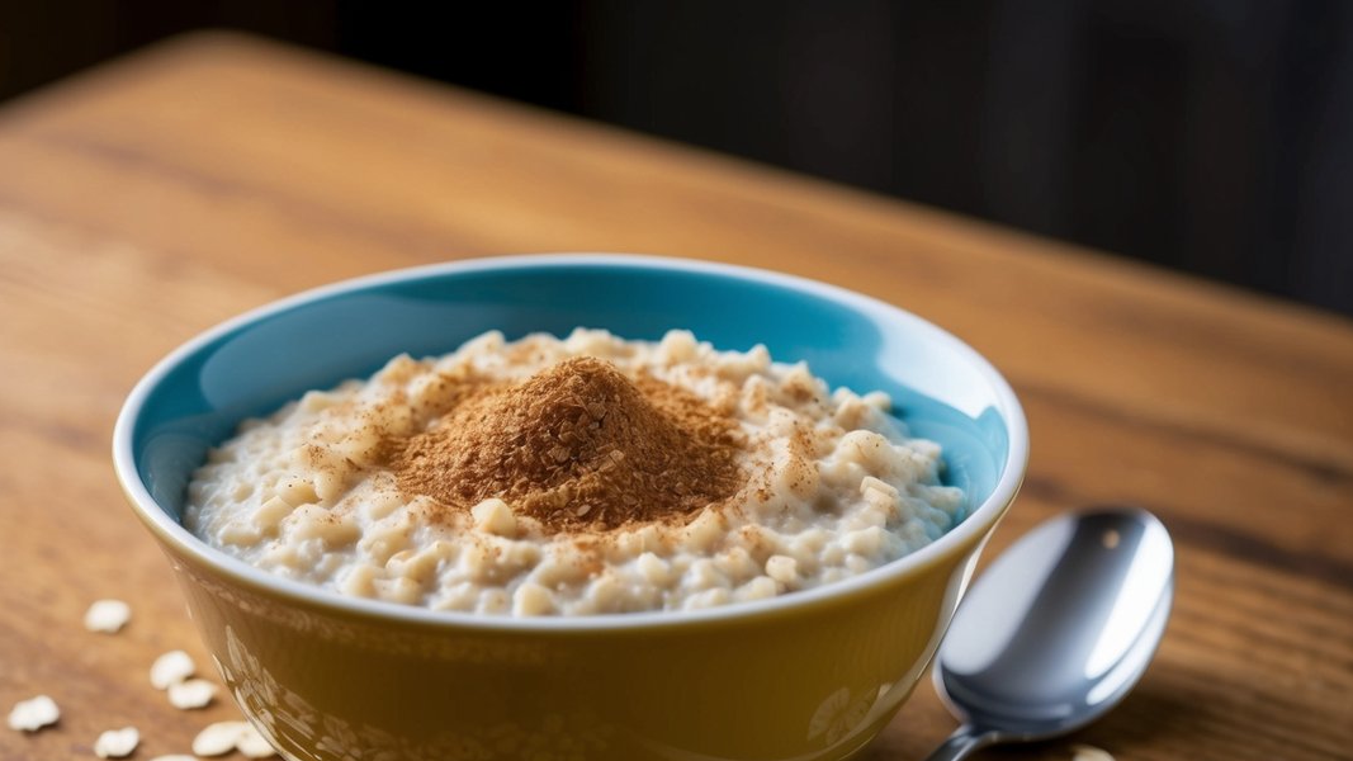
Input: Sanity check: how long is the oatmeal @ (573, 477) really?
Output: 0.14 m
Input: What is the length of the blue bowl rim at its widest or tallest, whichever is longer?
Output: 0.15 m
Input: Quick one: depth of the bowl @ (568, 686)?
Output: 0.38 m
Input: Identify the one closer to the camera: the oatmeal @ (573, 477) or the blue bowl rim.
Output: the blue bowl rim
